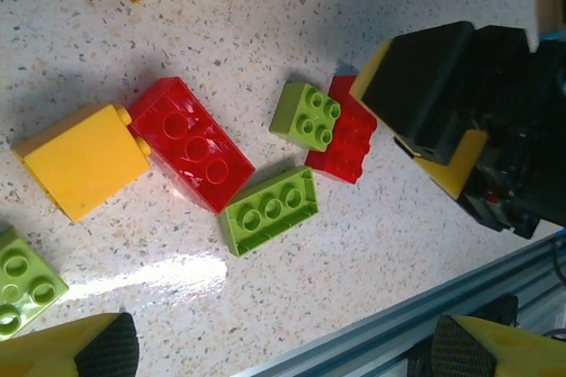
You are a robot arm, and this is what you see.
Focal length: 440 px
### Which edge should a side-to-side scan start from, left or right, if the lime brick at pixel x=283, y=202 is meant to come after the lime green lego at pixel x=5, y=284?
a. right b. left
b

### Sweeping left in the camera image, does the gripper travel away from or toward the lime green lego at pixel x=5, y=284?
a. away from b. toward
b

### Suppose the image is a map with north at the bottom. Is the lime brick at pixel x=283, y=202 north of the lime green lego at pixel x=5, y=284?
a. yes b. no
b

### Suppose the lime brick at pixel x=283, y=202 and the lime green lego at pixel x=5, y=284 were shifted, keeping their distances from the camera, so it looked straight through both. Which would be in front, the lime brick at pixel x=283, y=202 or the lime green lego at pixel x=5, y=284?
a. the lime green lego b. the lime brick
a

